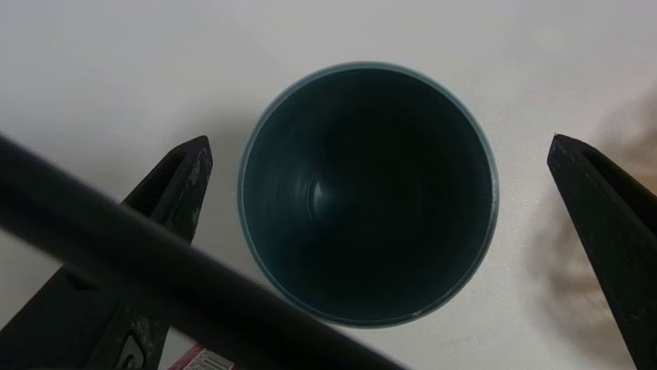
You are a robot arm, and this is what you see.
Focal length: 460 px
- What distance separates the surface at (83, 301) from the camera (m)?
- That's 0.072 m.
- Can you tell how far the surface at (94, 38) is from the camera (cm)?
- It's about 24.2 cm away.
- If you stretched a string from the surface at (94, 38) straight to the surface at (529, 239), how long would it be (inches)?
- 9.7 in
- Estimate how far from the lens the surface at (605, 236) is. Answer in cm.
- About 9.6 cm.
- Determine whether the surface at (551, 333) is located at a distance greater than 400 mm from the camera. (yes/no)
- No
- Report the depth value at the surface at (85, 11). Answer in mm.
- Roughly 243 mm.
